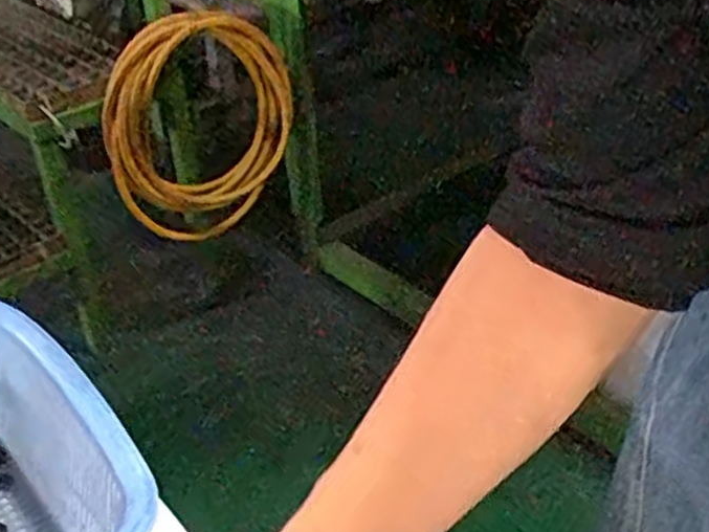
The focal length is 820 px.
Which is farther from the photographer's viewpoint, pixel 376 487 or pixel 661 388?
pixel 661 388

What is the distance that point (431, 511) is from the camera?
0.363 metres

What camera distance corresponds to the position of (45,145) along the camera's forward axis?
142.8cm

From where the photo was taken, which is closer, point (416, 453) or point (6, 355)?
point (416, 453)

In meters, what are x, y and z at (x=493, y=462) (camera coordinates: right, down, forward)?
(0.062, 0.088, 0.365)

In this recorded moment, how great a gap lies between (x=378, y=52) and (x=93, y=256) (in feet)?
2.533

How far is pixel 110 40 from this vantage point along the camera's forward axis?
99.34 inches

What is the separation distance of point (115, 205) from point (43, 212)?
17.9 cm

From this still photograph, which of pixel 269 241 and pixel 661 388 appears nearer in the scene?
pixel 661 388

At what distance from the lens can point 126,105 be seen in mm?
1388

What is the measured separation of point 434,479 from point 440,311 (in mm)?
76

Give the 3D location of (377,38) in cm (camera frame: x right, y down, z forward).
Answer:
(4.8, -50.1, 185.8)

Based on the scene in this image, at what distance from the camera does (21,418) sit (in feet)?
1.776

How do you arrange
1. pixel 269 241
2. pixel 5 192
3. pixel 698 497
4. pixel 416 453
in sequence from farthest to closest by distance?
pixel 269 241 > pixel 5 192 > pixel 698 497 > pixel 416 453

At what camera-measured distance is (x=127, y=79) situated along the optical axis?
4.495ft

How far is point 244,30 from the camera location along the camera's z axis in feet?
5.116

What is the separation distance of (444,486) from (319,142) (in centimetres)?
146.1

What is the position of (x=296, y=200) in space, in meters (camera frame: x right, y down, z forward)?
(-0.126, -0.139, 1.780)

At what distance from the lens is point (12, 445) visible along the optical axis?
1.820 feet

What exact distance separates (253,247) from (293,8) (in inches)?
19.98

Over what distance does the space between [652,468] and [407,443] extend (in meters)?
0.229

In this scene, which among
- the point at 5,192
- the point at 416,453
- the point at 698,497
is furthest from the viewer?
the point at 5,192

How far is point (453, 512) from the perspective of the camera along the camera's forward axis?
368 millimetres
